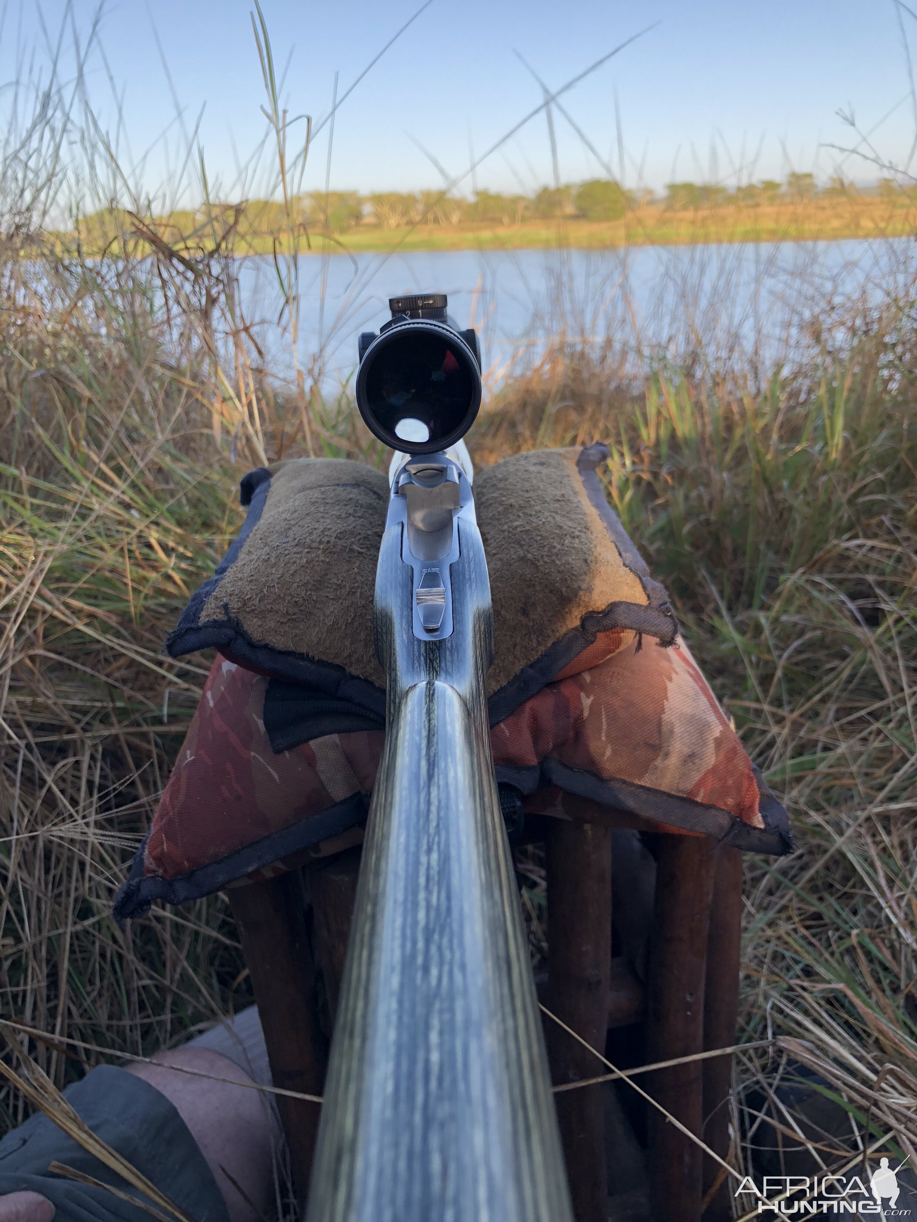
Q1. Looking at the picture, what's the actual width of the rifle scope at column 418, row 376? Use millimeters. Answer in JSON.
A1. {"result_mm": 49}

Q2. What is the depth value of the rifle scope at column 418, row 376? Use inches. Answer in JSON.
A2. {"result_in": 16}

